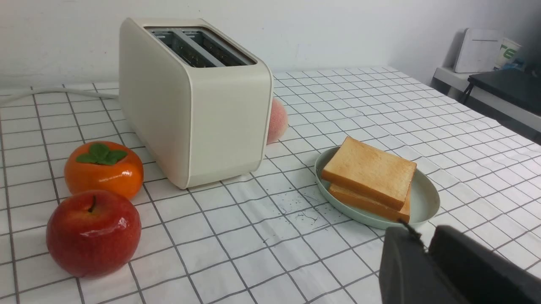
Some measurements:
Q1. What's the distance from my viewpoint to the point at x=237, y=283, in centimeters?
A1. 39.3 centimeters

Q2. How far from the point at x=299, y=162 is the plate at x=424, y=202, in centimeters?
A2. 20.0 centimeters

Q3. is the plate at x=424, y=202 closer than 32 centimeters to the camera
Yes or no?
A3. no

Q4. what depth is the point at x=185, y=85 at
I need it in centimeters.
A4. 41.2 centimeters

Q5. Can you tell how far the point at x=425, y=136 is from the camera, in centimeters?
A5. 82.9 centimeters

